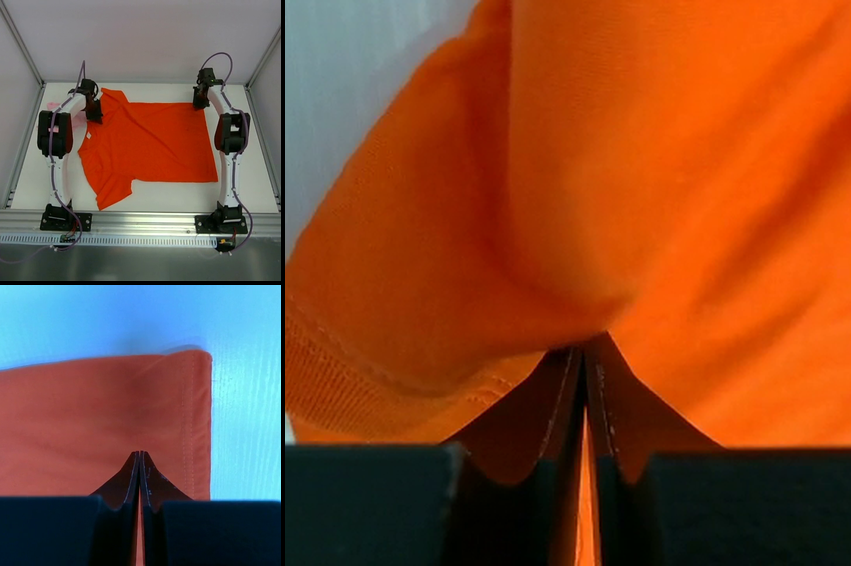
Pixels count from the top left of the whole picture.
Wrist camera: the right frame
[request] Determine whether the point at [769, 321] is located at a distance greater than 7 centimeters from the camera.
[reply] yep
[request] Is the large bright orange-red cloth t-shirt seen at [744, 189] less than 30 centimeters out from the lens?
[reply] yep
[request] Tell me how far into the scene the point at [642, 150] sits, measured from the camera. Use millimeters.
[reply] 110 millimeters
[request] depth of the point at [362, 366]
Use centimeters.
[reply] 12.1 centimeters
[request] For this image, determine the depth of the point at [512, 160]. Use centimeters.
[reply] 10.9 centimeters
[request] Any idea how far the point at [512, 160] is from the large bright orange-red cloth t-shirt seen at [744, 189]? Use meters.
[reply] 0.056 meters
